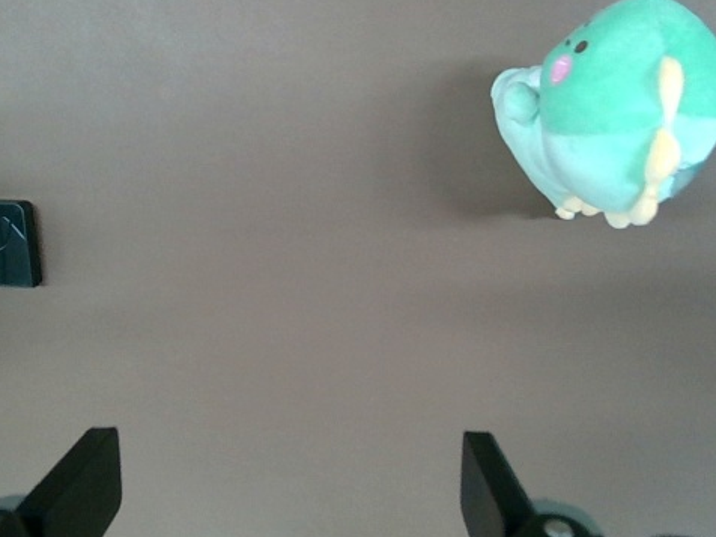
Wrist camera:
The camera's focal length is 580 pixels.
What's the depth to the surface at (x=233, y=15) in centimetres? Say it as you would aloud.
forty-eight centimetres
Guess how far the surface at (x=537, y=247) is from the lens. In centimetres, please. Say it as you would aloud.
fifty-two centimetres
Looking at this photo, what's the depth of the surface at (x=382, y=128) in centimetres? Say it as you would aloud.
fifty centimetres
What's the 3D distance the surface at (x=537, y=247) to the surface at (x=27, y=148) in centimetres? Say it as you would aloud.
forty-eight centimetres
Depth of the surface at (x=650, y=509) from the viewer in centimetres? Say it as you would aloud.
fifty-nine centimetres
